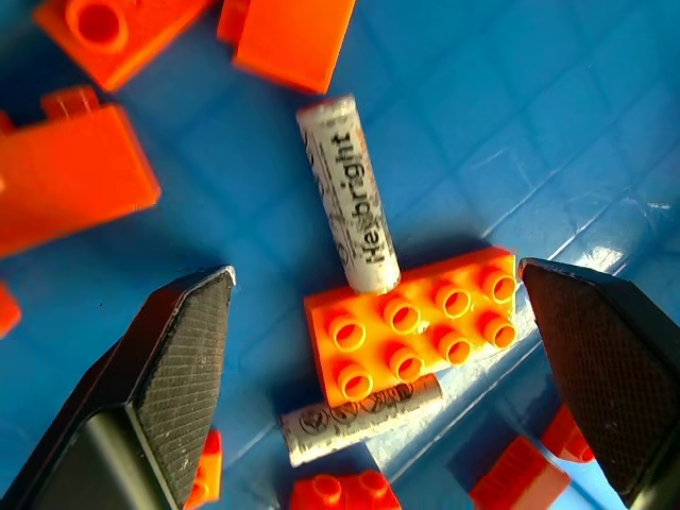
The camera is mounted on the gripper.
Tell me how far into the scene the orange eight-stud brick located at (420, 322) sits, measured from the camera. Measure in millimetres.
109 millimetres

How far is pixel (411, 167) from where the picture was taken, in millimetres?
108 millimetres

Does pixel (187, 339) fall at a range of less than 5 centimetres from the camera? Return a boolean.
False

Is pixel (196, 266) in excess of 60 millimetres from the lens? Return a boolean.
True

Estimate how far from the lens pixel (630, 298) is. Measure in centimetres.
7.0 centimetres

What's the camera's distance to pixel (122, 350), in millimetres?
63 millimetres

